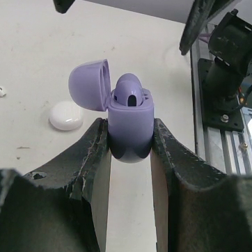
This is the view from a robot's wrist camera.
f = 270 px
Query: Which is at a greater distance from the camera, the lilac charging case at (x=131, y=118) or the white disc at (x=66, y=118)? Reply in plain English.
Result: The white disc, I'd say.
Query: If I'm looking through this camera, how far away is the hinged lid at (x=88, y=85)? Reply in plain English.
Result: Somewhere near 11.5 centimetres.
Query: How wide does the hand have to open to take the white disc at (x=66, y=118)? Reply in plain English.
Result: It's about 4.7 centimetres across.
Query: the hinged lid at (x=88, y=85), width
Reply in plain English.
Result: Maybe 1.9 centimetres.
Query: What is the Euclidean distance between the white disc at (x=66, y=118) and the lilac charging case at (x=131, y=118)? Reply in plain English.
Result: 28.8 centimetres or so.
